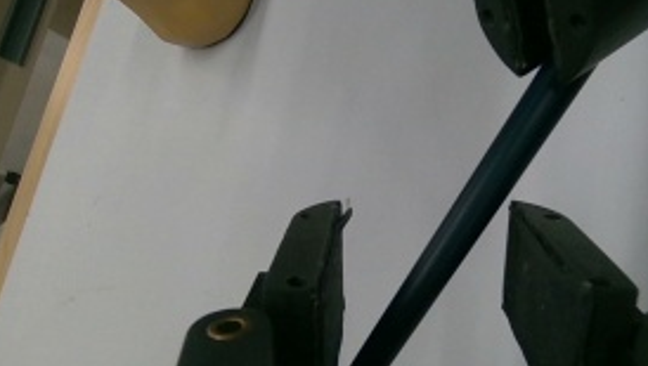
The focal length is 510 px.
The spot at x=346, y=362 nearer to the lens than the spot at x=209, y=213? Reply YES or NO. YES
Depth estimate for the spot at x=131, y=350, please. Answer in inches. 10.6 in
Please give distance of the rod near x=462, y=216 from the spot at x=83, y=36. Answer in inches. 19.5 in
